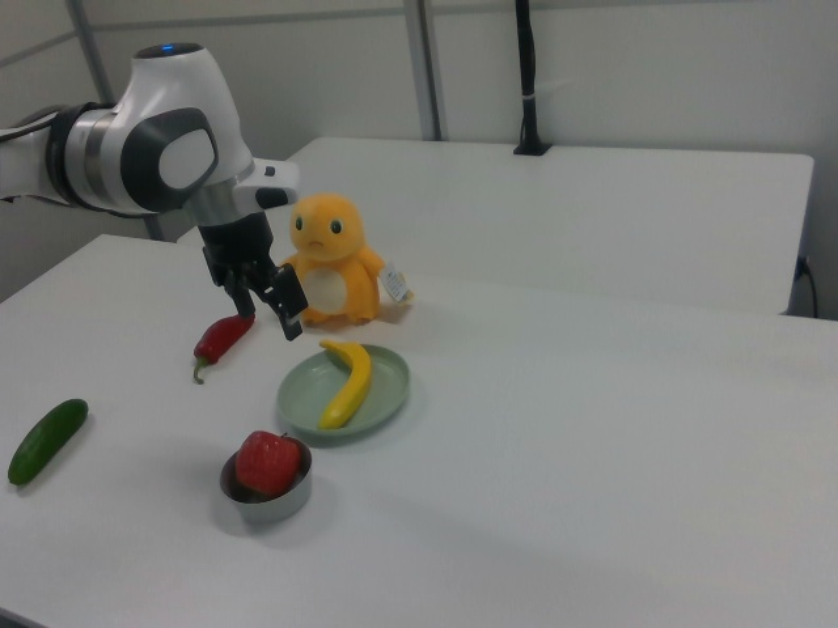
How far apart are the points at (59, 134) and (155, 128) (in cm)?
10.1
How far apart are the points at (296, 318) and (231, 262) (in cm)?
10.3
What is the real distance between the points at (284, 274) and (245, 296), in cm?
13.1
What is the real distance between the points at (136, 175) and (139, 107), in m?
0.067
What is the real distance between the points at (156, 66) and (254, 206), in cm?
17.0
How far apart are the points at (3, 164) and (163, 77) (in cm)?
16.2
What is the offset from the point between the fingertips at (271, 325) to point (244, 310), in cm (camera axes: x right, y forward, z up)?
-3.8, 1.8, 1.8
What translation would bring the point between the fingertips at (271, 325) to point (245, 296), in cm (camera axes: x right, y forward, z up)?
-3.5, 1.3, 3.6
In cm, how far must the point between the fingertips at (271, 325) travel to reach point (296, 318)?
6.3
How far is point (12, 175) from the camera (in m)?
0.724
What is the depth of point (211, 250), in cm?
88.1
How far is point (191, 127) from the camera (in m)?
0.744
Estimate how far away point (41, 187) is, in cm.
75.9
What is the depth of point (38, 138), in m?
0.748
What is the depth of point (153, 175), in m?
0.720
